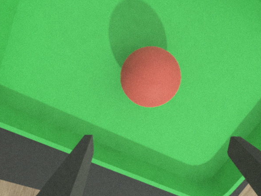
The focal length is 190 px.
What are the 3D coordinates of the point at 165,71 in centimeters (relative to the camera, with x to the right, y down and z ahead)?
(2.8, -2.1, 15.3)

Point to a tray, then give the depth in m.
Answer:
[83, 93], 0.213 m

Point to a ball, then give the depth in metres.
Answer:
(150, 76), 0.152 metres

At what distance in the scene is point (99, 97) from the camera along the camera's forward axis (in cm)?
21.6

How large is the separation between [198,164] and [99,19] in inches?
8.64

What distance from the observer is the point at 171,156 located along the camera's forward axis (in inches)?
9.83

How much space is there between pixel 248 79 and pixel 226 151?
0.321ft

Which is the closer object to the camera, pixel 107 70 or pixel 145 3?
pixel 145 3

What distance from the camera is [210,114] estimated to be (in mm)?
229

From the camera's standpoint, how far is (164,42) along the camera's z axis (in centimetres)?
19.6

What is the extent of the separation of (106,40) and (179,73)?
82 millimetres

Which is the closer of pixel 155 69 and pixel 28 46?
pixel 155 69

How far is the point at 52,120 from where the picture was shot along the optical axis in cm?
22.4

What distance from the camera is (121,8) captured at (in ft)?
0.600

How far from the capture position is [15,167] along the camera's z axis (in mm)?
252

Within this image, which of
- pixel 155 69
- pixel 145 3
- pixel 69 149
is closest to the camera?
pixel 155 69

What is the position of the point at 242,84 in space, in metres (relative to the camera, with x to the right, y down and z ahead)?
(0.127, -0.015, 0.217)

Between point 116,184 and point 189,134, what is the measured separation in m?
0.125

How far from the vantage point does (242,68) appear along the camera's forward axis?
21.0cm
